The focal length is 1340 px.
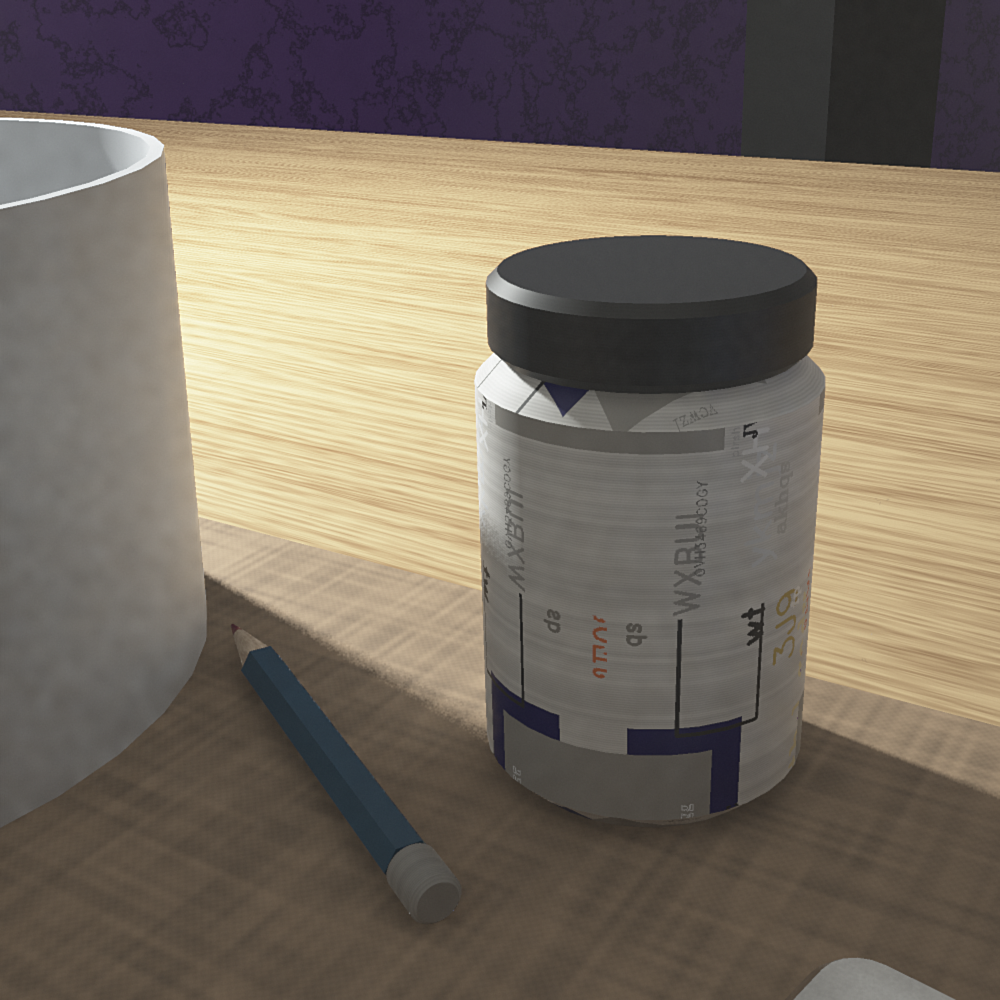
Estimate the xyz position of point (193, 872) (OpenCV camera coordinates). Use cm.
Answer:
(-5.6, 6.8, 24.2)

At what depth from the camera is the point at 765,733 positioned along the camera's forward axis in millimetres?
245

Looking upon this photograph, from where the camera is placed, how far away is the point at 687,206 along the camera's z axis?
33.36 inches

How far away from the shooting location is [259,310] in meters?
0.63

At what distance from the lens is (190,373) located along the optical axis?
53.6cm

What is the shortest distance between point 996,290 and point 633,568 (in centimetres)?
46.7

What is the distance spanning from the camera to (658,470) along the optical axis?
0.22 m

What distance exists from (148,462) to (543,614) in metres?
0.10

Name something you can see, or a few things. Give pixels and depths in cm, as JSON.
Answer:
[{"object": "pencil", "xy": [351, 786], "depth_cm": 25.0}]

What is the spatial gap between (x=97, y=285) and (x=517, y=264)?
80mm

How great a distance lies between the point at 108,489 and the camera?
26.3 cm

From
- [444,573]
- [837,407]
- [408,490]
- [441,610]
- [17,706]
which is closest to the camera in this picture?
[17,706]

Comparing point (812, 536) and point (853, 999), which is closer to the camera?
point (853, 999)

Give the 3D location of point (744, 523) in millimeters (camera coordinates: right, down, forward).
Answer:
(41, 4, 224)

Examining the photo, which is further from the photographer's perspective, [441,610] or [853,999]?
[441,610]

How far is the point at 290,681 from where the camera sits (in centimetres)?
28.7

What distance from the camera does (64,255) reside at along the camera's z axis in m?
0.24

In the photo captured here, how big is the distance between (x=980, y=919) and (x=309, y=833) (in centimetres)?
12.0
